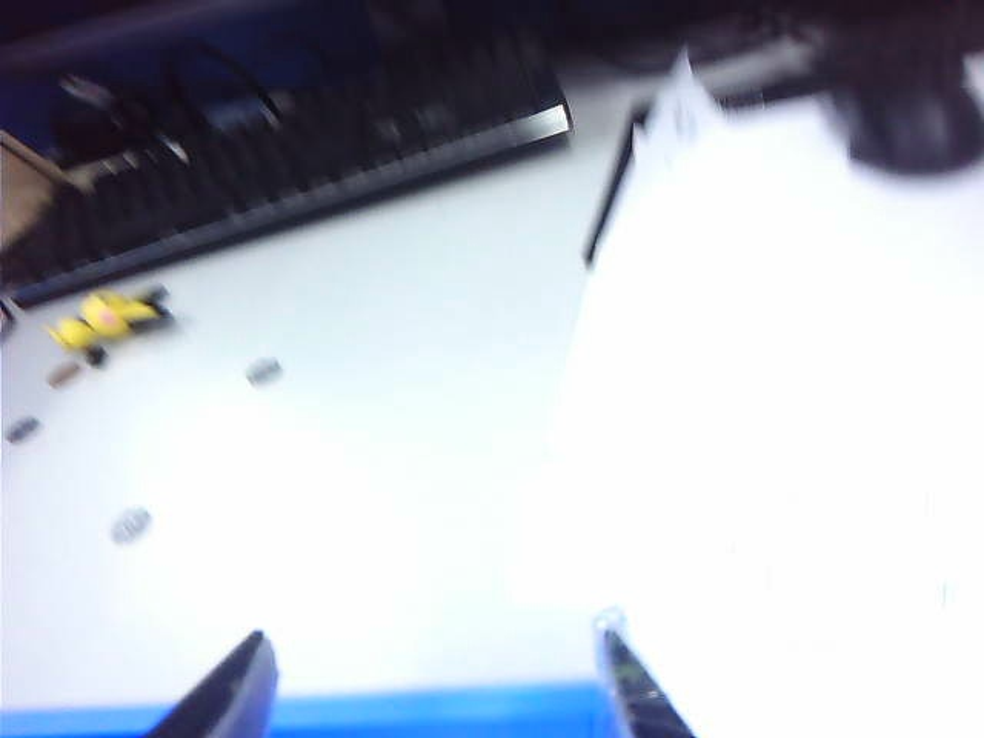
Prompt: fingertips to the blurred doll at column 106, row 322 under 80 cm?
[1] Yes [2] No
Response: [1]

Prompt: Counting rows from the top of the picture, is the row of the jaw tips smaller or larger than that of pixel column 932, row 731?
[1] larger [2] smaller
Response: [2]

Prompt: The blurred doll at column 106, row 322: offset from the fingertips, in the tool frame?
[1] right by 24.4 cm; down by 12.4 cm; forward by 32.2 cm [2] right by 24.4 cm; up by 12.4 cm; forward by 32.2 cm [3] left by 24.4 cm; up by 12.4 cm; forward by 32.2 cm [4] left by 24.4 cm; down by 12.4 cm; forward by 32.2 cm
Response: [4]

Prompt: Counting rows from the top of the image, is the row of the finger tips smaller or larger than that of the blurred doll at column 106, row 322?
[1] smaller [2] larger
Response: [2]

